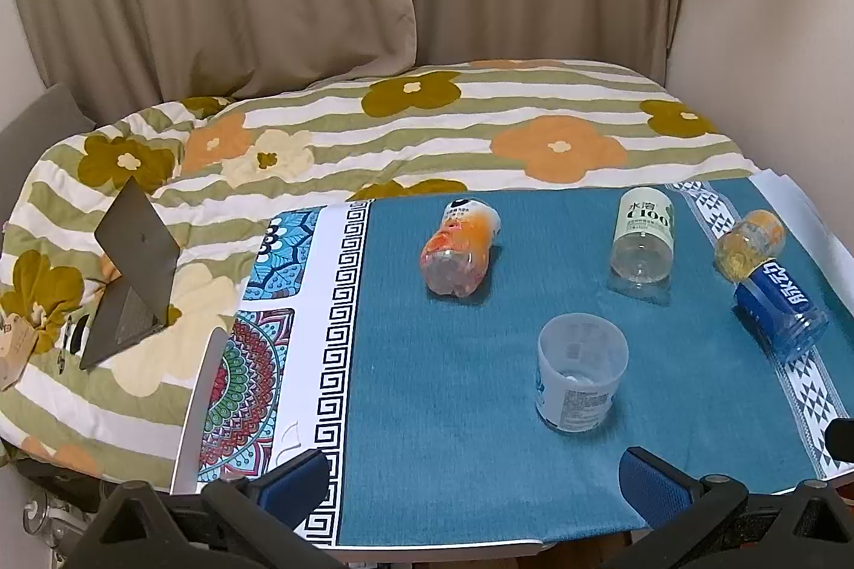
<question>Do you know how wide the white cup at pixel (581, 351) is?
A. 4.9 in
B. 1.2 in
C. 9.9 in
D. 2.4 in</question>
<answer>D.</answer>
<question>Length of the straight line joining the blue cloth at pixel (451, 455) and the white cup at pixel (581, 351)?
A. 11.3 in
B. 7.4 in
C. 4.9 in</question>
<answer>C.</answer>
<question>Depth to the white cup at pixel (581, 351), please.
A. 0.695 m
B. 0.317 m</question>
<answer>B.</answer>
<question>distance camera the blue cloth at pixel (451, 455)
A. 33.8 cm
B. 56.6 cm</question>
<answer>A.</answer>
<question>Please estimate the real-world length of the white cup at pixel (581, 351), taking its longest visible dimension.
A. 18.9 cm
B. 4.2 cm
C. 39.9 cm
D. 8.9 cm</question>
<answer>D.</answer>
